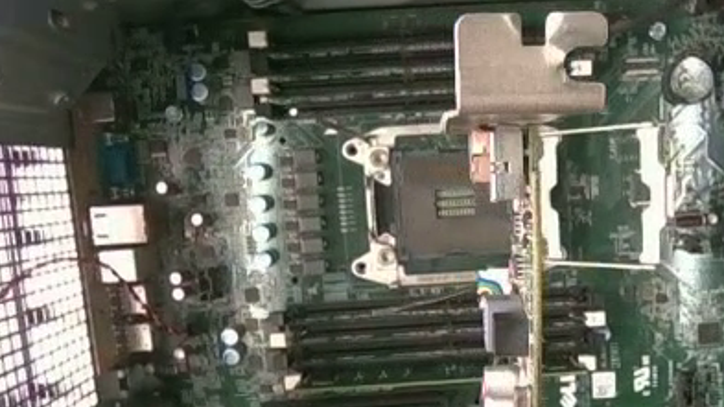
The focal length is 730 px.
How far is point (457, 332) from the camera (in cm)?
35.0
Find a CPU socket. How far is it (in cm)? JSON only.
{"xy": [437, 231], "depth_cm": 34.5}
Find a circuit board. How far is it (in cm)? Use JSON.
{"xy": [315, 279], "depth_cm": 34.8}
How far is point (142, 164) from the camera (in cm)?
33.9
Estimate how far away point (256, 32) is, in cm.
31.7
